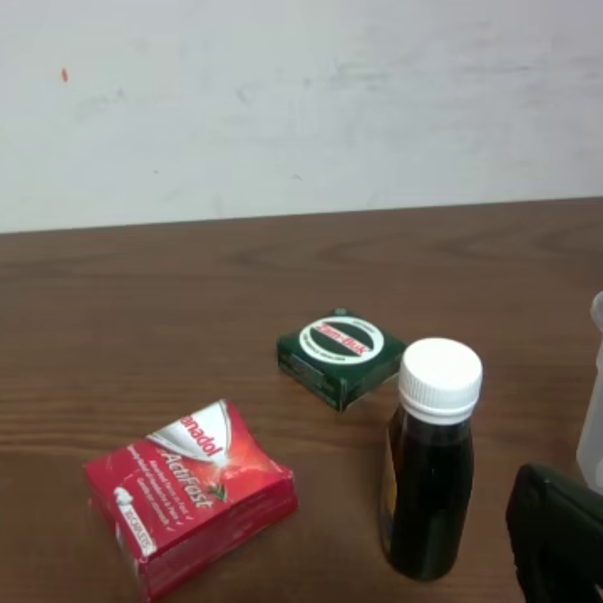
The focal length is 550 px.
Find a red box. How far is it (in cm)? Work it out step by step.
Location: (190, 488)
Opposite edges: (116, 533), (267, 456)
Size in pixels = sqrt((267 - 116)^2 + (533 - 456)^2) = 169 px
Actual size ≈ 8.1 cm
Distance from the camera = focal length * actual size / size in pixels = 550 * 8.1 / 169 = 26.4 cm
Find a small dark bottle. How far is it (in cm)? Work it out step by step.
Location: (427, 471)
Opposite edges: (386, 455), (473, 463)
Size in pixels = sqrt((473 - 386)^2 + (463 - 455)^2) = 87 px
Actual size ≈ 3.4 cm
Distance from the camera = focal length * actual size / size in pixels = 550 * 3.4 / 87 = 21.5 cm
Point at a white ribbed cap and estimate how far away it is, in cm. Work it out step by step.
Location: (439, 365)
Opposite edges: (440, 339), (440, 424)
Size in pixels = 424 - 339 = 85 px
Actual size ≈ 3.4 cm
Distance from the camera = focal length * actual size / size in pixels = 550 * 3.4 / 85 = 22.0 cm
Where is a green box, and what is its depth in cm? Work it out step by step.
Location: (339, 354)
Opposite edges: (304, 327), (379, 383)
Size in pixels = sqrt((379 - 304)^2 + (383 - 327)^2) = 94 px
Actual size ≈ 6.4 cm
Distance from the camera = focal length * actual size / size in pixels = 550 * 6.4 / 94 = 37.4 cm
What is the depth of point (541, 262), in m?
0.485
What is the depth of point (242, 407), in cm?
35.9
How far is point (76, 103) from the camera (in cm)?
57.6
